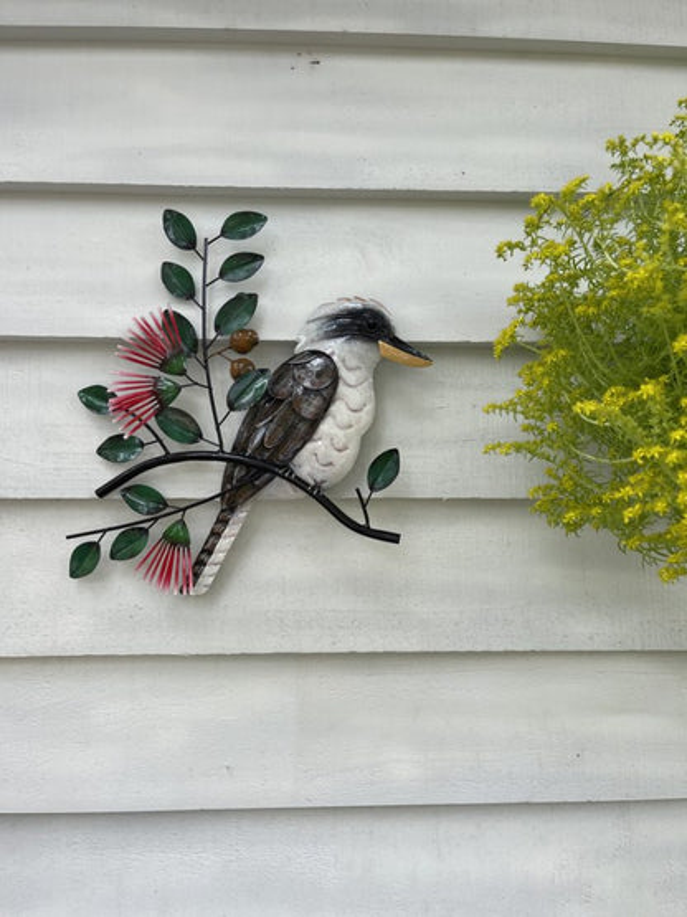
Q1. Looking at this photo, what's the depth of the kookaburra sculpture, in meters? Number only.
A1. 1.26

Q2. What's the range from the camera to pixel 179,147, in meters? Number only.
A2. 1.34

Q3. Quick one: depth of the metal wall art, in meters? Number only.
A3. 1.27

